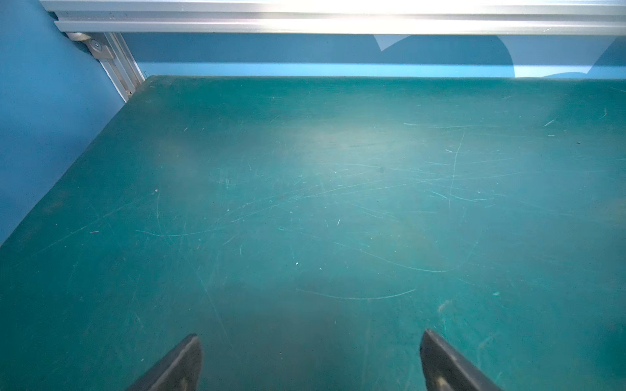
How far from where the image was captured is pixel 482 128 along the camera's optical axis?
0.260 meters

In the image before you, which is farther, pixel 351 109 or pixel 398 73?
pixel 398 73

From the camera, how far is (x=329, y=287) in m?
0.155

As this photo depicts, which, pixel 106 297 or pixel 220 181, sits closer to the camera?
pixel 106 297

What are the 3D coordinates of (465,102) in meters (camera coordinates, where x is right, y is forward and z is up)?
(0.205, 0.288, 0.124)

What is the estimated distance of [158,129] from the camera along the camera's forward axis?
0.255m

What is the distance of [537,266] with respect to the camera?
0.167 meters

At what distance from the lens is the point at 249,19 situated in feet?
0.936

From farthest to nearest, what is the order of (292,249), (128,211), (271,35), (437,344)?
(271,35) > (128,211) > (292,249) > (437,344)

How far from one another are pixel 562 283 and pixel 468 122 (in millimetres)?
181

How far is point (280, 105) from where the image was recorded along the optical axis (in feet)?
0.925

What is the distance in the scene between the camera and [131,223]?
186 millimetres

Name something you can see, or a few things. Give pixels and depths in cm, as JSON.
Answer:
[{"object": "back rail", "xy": [338, 20], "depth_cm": 28.6}]

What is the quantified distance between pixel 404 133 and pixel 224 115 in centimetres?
21.7

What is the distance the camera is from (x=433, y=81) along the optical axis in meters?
0.316

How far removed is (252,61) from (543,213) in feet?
1.308

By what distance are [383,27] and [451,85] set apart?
122 millimetres

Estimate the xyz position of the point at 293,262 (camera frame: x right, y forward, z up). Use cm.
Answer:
(-1.3, 16.5, -4.2)
